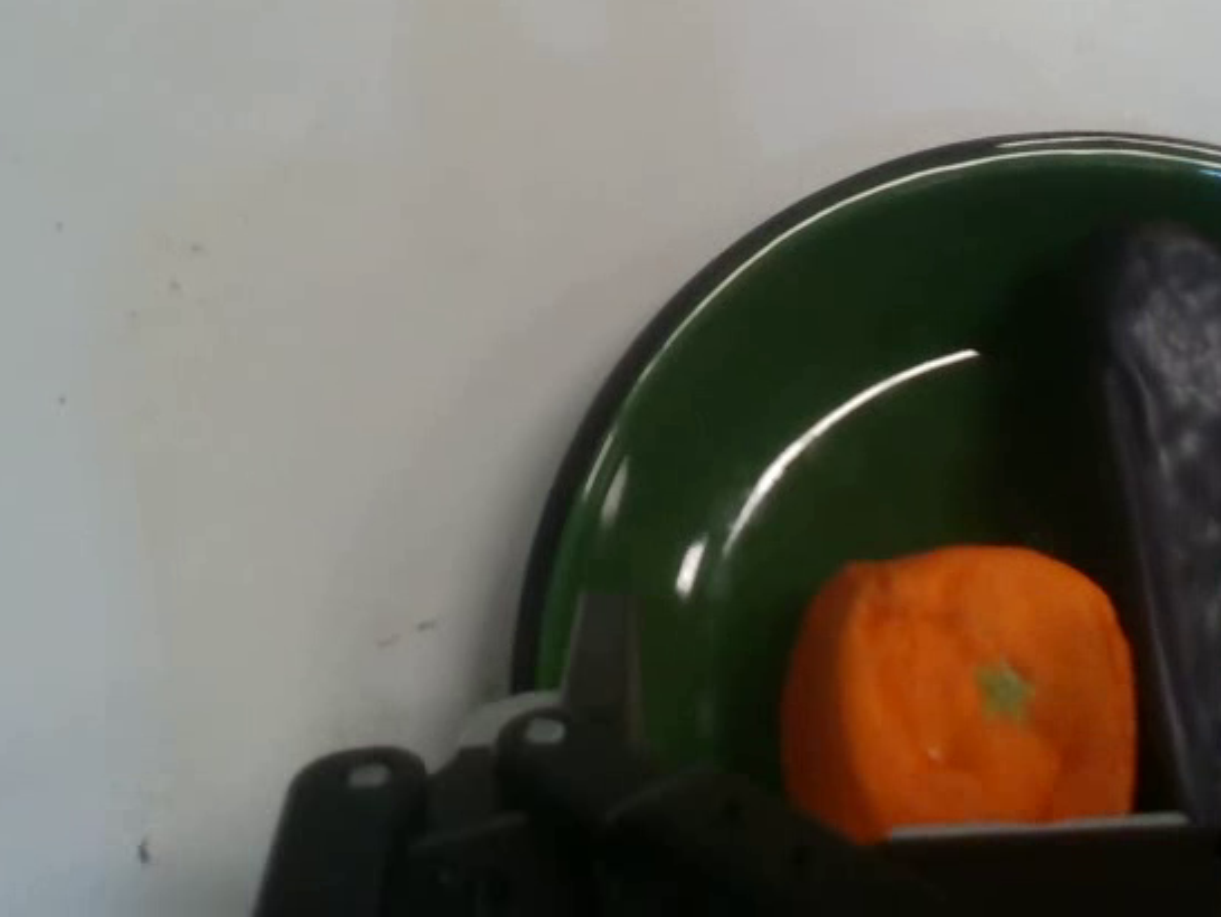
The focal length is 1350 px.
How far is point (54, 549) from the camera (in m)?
0.24
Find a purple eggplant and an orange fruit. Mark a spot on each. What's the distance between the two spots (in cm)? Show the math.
Purple eggplant: at (1188, 450), depth ≈ 22.4 cm
Orange fruit: at (962, 689), depth ≈ 19.8 cm
Gap in the image plane ≈ 5.4 cm
Depth gap = 22.4 − 19.8 = 2.6 cm
Straight-line distance = √(gap in the image plane² + depth gap²) = √(5.4² + 2.6²) = 6.0 cm
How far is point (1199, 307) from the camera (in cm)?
23.3
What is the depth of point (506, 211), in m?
0.27
